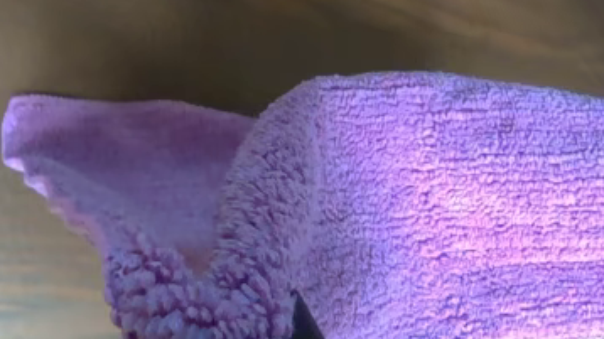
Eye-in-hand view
3D distance between the surface at (179, 328) and the surface at (228, 105) ... 25.8 cm
the surface at (545, 56) depth (from camera) ... 45.8 cm
the surface at (48, 7) or the surface at (228, 105) in front ... The surface at (48, 7)
